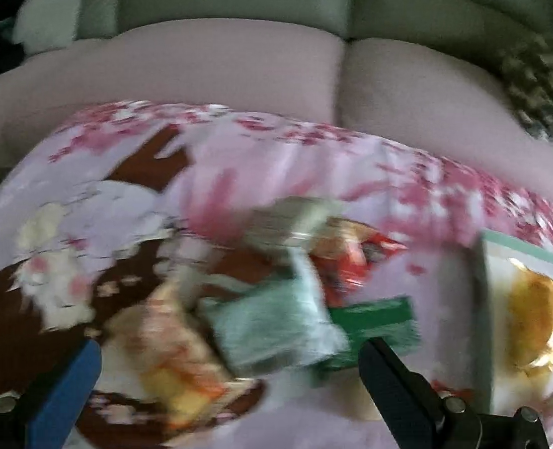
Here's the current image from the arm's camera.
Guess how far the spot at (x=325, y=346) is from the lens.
around 17.0 cm
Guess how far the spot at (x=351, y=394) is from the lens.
around 18.2 cm
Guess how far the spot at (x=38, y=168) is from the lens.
around 30.7 cm
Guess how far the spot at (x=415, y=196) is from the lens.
around 30.1 cm
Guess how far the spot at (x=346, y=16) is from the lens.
around 74.8 cm
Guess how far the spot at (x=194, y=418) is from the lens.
around 14.9 cm
